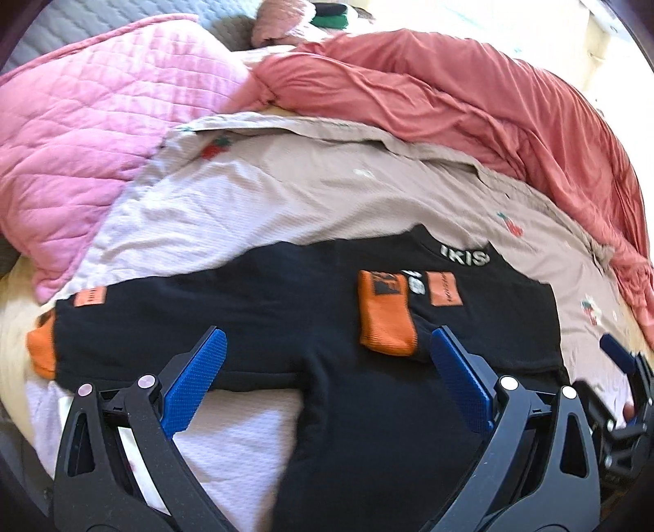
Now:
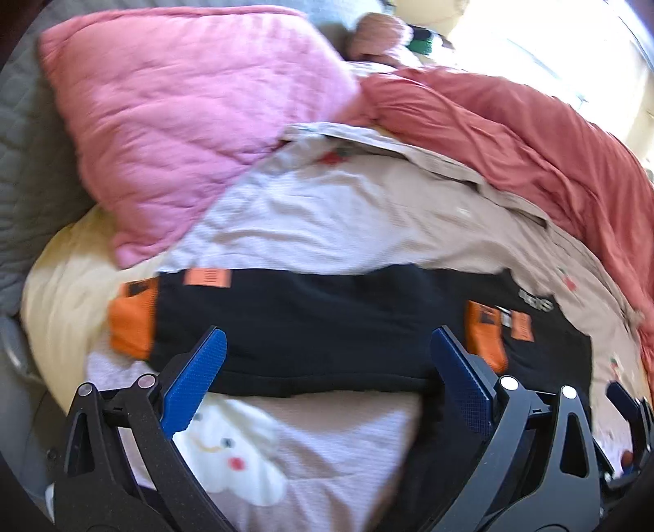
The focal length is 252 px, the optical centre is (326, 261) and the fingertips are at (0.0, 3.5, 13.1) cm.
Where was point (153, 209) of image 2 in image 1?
[52, 245]
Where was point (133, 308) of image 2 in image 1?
[42, 336]
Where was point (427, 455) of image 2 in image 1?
[305, 463]
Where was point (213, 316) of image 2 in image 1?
[91, 332]
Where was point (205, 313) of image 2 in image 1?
[89, 330]
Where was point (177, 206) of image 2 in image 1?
[72, 237]
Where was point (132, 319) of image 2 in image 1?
[42, 346]
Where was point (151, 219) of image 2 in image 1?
[52, 254]
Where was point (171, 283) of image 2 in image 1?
[65, 308]
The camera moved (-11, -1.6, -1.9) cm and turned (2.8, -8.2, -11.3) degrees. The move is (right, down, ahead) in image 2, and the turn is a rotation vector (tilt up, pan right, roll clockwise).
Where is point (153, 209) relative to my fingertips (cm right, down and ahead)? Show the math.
Same point in image 1: (52, 245)
Lens distortion: too large to triangulate
Depth by eye ≈ 24.4 cm
Right of the camera ≈ -20.6 cm
Down from the camera ≈ -6.2 cm
From the fingertips = (right, down, depth) − fingertips = (-20.6, -6.2, 24.4) − (0.0, 3.5, 13.1) = (-20.6, -9.7, 11.3) cm
Between the fingers? no
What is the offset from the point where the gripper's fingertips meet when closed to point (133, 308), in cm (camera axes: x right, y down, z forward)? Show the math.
Same point in image 1: (42, 336)
Lens distortion: too large to triangulate
Depth by eye ≈ 17.5 cm
Right of the camera ≈ -17.4 cm
Down from the camera ≈ 4.2 cm
From the fingertips = (right, down, depth) − fingertips = (-17.4, 4.2, 17.5) − (0.0, 3.5, 13.1) = (-17.4, 0.7, 4.4) cm
Between the fingers? no
